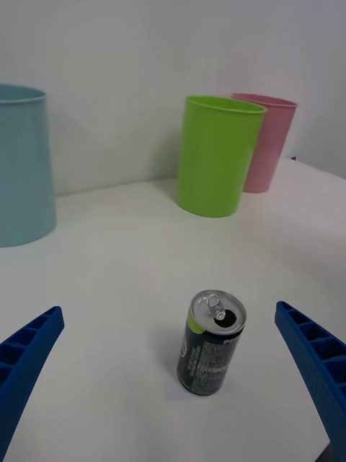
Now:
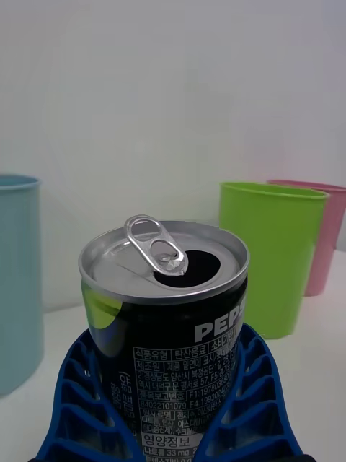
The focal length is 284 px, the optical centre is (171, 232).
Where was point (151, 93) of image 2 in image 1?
[127, 9]
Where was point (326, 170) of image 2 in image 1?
[291, 84]
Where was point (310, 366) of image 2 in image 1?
[237, 233]
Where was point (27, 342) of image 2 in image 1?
[47, 209]
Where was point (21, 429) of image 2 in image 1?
[51, 256]
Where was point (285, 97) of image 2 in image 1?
[255, 10]
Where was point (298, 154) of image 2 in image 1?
[265, 68]
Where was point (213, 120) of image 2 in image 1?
[184, 35]
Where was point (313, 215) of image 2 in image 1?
[249, 126]
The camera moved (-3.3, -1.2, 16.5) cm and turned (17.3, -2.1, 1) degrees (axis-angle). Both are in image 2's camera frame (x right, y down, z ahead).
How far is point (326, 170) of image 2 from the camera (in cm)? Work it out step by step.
Same point in image 1: (291, 84)
Lens distortion: small
Corrected for the turn = (291, 84) rotated by (-17.3, 2.1, -1) degrees = (289, 178)
Parallax in x = 289 - 326 = -37 px
Pixels from centre = 289 - 171 = 118 px
Depth = (focal length * move right - pixels from centre * move ahead) / parallax = (284 * (-3.3) - 118 * 16.5) / (-37) = (-937.2 - 1947) / (-37) = -2884.2 / (-37) = 78.0 cm
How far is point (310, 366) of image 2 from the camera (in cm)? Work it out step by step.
Same point in image 1: (237, 233)
Lens distortion: small
Corrected for the turn = (237, 233) rotated by (-17.3, 2.1, -1) degrees = (252, 321)
Parallax in x = 252 - 310 = -58 px
Pixels from centre = 252 - 171 = 81 px
Depth = (focal length * move right - pixels from centre * move ahead) / parallax = (284 * (-3.3) - 81 * 16.5) / (-58) = (-937.2 - 1336.5) / (-58) = -2273.7 / (-58) = 39.2 cm
